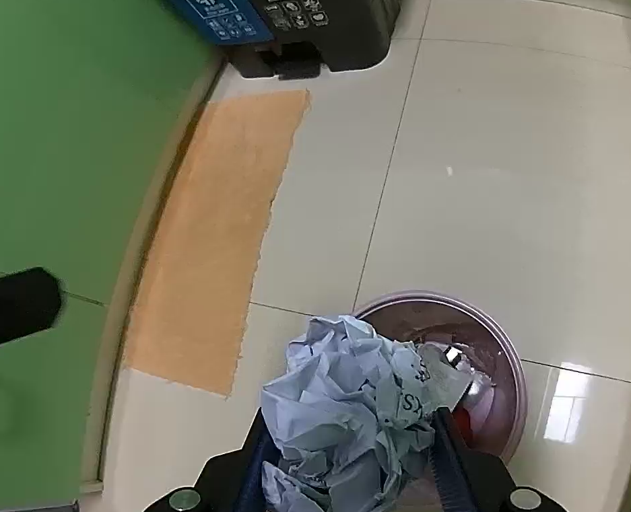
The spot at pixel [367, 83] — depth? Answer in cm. Somewhere near 76.0 cm.
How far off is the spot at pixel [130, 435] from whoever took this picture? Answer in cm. 72.4 cm, roughly.
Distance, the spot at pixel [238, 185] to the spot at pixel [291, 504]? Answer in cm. It's about 75.0 cm.
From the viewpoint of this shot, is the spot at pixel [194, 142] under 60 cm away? no
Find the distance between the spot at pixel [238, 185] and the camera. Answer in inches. It's roughly 31.2 in from the lens.
